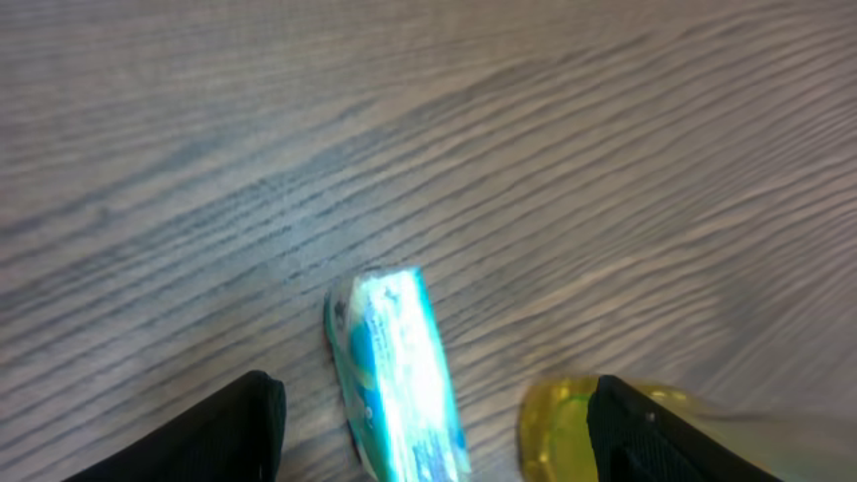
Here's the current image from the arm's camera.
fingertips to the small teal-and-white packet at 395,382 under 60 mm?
Yes
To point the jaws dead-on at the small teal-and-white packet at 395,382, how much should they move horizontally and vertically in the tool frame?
Left by 10 mm / down by 26 mm
